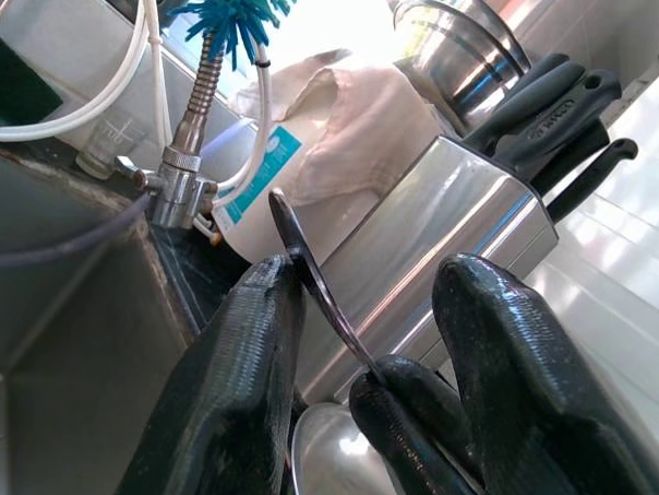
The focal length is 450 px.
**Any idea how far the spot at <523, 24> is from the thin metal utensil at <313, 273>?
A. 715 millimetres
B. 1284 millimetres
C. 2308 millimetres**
A

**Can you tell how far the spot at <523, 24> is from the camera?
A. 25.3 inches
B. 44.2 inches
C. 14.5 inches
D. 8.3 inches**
A

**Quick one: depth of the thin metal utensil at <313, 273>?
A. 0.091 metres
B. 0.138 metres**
A

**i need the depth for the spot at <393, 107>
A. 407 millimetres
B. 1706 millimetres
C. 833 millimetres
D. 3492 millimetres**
A

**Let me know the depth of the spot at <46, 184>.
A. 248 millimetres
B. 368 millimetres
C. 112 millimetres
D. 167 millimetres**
B

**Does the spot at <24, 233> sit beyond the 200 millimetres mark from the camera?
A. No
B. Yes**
B

